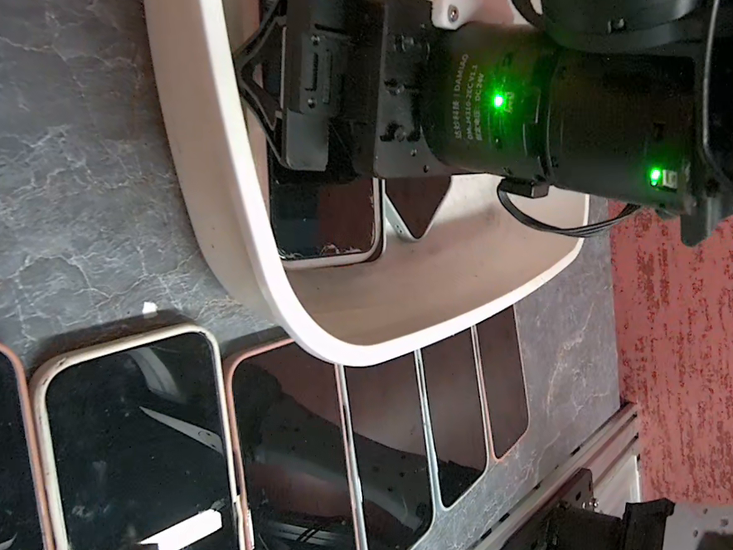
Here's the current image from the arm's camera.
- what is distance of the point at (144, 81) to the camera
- About 262 millimeters
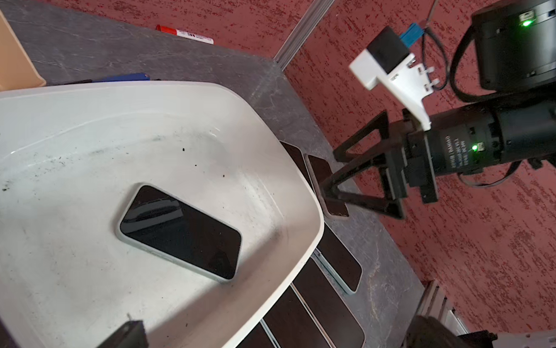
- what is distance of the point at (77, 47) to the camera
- About 412 millimeters
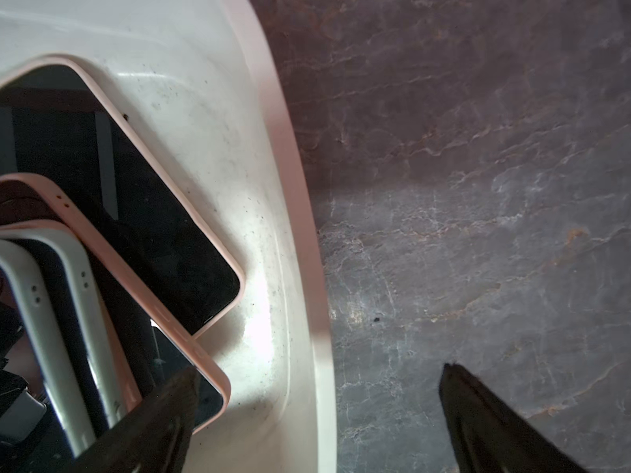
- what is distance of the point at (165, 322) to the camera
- About 134 millimeters
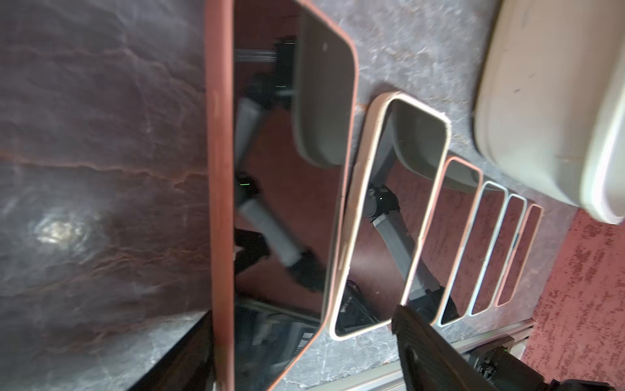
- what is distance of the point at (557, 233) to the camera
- About 471 millimeters
